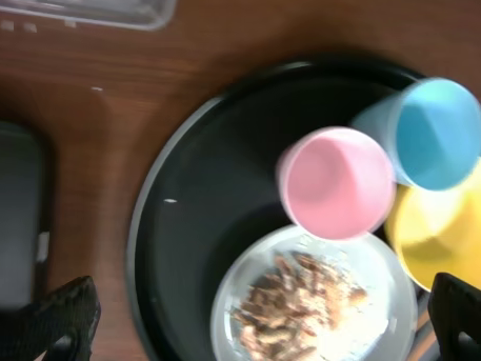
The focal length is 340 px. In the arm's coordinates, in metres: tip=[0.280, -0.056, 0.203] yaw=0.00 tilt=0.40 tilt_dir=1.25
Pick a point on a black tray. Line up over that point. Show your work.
Black tray: pixel (208, 207)
Going straight down, the gripper lands at: (234, 192)
Offset right in the image: about -0.023 m
Offset up in the image: about -0.014 m
Image right, in the arm's axes = (cos(yaw), sin(yaw)) = (cos(0.00), sin(0.00)) = (1.000, 0.000)
Image up, in the arm's axes = (-sin(yaw), cos(yaw)) = (0.000, 1.000)
Move = offset right * image right + offset up * image up = -0.023 * (1.000, 0.000) + (-0.014) * (0.000, 1.000) = (-0.023, -0.014) m
Goal = tip + move = (0.280, -0.056) + (-0.023, -0.014) = (0.257, -0.070) m
Distance to move = sqrt((-0.023)^2 + (-0.014)^2) = 0.027 m
Lined up before moving (within 0.02 m)? 0.027 >= 0.02, so no
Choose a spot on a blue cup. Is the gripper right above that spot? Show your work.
Blue cup: pixel (426, 123)
Going straight down, the gripper lands at: (234, 192)
Offset right in the image: about 0.143 m
Offset up in the image: about 0.060 m
Image right, in the arm's axes = (cos(yaw), sin(yaw)) = (cos(0.00), sin(0.00)) = (1.000, 0.000)
Image up, in the arm's axes = (-sin(yaw), cos(yaw)) = (0.000, 1.000)
Move = offset right * image right + offset up * image up = 0.143 * (1.000, 0.000) + 0.060 * (0.000, 1.000) = (0.143, 0.060) m
Goal = tip + move = (0.280, -0.056) + (0.143, 0.060) = (0.423, 0.004) m
Distance to move = sqrt(0.143^2 + 0.060^2) = 0.155 m
Lined up (within 0.02 m)? 0.155 >= 0.02, so no
